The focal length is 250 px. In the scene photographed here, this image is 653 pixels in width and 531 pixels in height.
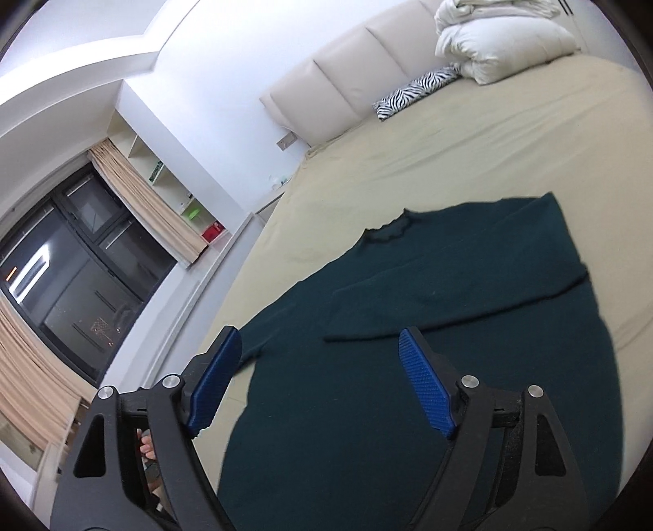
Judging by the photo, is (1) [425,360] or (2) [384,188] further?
(2) [384,188]

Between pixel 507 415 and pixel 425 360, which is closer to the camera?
pixel 507 415

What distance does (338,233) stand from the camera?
66.7 cm

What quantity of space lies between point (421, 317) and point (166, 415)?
12.23 inches

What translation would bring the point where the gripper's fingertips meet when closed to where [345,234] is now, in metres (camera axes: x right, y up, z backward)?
(0.052, 0.121, -0.506)

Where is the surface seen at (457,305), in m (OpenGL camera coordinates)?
(0.166, -0.047, -0.283)

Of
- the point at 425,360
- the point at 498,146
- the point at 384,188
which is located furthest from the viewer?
the point at 384,188

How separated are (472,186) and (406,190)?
19.3 centimetres

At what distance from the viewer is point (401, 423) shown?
0.751ft

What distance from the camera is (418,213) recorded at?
496 millimetres

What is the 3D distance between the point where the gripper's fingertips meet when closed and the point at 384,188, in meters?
0.636

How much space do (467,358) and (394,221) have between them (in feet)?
1.184

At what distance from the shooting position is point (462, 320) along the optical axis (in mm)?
268

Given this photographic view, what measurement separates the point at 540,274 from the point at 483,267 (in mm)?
85

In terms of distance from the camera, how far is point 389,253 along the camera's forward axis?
1.535 feet

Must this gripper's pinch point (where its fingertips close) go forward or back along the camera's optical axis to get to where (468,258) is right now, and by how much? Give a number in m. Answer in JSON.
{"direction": "forward", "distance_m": 0.193}

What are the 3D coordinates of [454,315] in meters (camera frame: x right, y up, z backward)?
(0.159, -0.058, -0.278)

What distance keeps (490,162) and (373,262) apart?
14.19 inches

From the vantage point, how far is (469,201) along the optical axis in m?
0.408

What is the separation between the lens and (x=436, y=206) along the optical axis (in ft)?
1.539

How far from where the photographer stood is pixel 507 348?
0.202 meters

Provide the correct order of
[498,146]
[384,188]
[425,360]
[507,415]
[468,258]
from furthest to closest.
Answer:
1. [384,188]
2. [498,146]
3. [468,258]
4. [425,360]
5. [507,415]

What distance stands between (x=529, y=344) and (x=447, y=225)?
10.66 inches

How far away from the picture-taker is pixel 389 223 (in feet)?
1.753

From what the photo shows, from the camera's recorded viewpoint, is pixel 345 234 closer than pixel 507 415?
No

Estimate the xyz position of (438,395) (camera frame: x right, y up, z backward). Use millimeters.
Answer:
(39, -43, -72)
